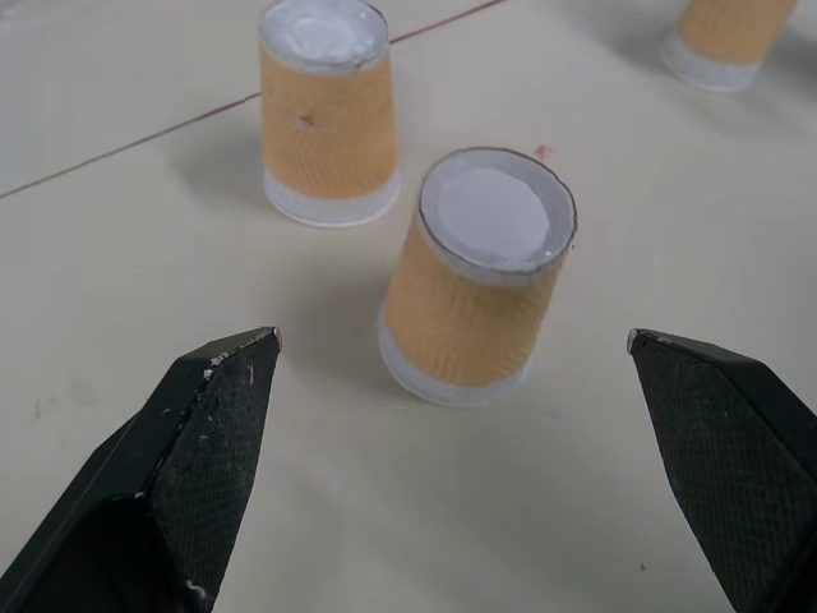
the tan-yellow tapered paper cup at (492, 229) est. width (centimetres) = 5.6
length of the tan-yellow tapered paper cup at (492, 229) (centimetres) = 10.6
